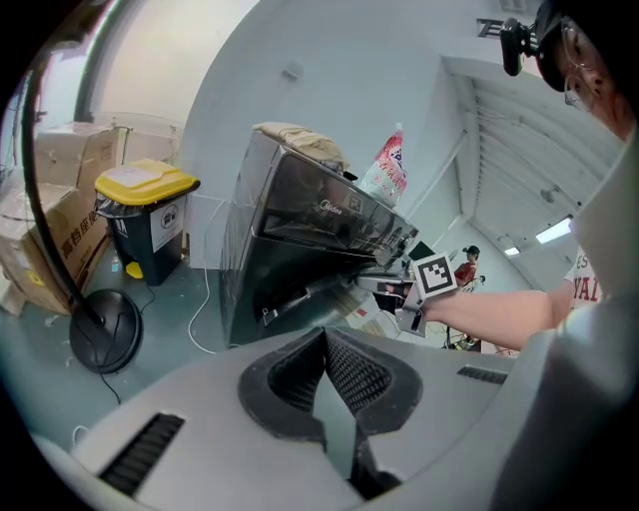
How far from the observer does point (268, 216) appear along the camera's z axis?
0.215 metres

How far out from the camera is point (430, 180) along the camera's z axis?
5.255 feet

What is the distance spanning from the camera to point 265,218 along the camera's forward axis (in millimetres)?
215

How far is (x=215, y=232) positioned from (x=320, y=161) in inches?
26.32

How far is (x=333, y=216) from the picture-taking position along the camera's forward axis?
26.4 cm

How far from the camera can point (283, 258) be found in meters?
0.287

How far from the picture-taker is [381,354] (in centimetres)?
6.8

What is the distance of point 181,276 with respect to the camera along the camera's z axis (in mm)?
700

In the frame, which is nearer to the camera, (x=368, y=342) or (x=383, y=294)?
(x=368, y=342)

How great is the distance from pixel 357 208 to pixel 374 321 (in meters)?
1.655

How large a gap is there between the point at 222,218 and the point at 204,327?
0.564m

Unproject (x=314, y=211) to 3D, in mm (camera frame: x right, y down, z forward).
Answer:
(-11, -73, 241)

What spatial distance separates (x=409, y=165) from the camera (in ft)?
4.129

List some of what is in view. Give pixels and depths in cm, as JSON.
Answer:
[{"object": "machine", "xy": [300, 241], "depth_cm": 27.3}]

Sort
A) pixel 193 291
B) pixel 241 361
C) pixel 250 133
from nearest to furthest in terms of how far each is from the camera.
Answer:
1. pixel 241 361
2. pixel 250 133
3. pixel 193 291

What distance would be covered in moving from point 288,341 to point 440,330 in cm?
378.7

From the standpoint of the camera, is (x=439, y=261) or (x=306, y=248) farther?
(x=306, y=248)

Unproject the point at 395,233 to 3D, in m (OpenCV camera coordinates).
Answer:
(0.216, -0.064, 0.402)
